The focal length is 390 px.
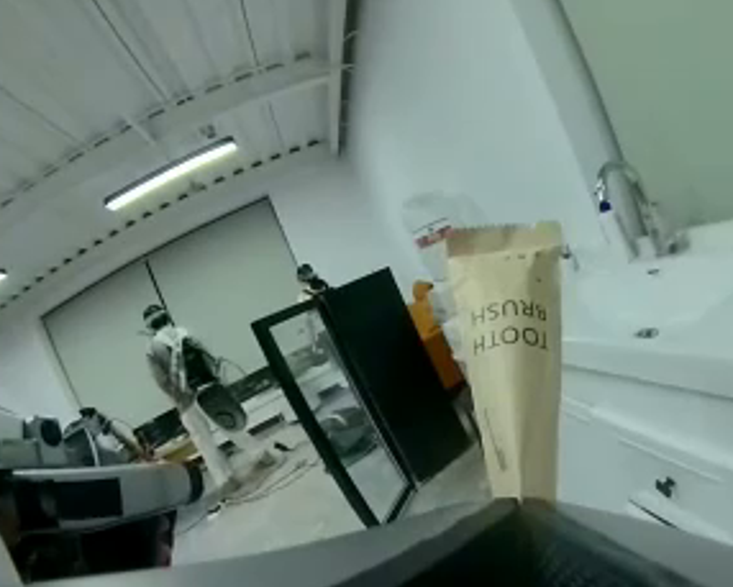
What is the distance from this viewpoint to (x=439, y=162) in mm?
2016

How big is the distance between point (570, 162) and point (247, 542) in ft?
8.438

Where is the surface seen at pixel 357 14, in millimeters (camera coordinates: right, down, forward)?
(-192, -1854, 2419)

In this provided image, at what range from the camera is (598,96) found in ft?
3.136

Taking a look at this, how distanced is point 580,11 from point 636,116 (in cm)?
38.1

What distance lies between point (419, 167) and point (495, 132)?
3.429 ft

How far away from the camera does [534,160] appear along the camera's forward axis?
46.31 inches

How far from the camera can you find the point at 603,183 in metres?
0.688

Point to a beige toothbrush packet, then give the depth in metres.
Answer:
(506, 355), 0.118 metres

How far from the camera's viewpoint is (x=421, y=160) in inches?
89.18

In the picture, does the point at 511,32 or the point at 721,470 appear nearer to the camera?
the point at 721,470

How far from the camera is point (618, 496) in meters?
0.569

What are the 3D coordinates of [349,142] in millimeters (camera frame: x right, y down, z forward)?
(-244, -1640, 4308)

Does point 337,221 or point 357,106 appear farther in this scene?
point 337,221

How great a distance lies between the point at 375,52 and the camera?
2357 millimetres

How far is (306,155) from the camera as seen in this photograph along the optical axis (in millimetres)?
4818

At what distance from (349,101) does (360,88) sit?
21.93 inches

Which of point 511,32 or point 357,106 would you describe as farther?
point 357,106
